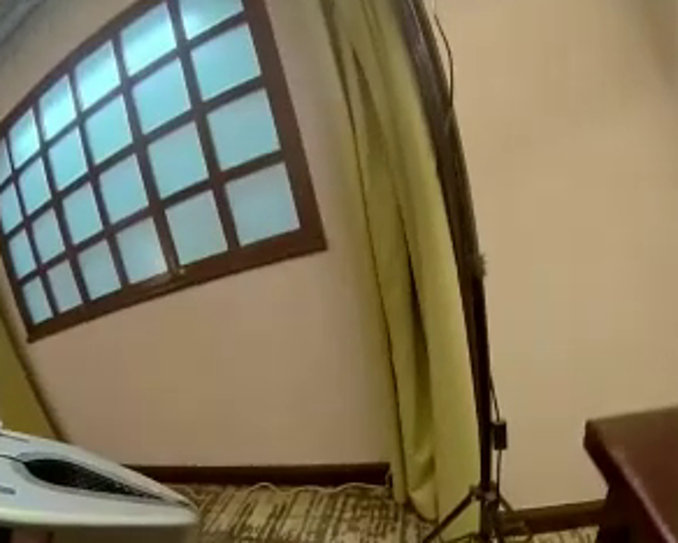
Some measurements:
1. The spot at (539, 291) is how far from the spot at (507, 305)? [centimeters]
Straight line: 8.6cm.
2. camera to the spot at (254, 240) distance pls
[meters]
The depth is 1.204m.
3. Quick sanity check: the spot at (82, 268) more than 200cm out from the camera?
no
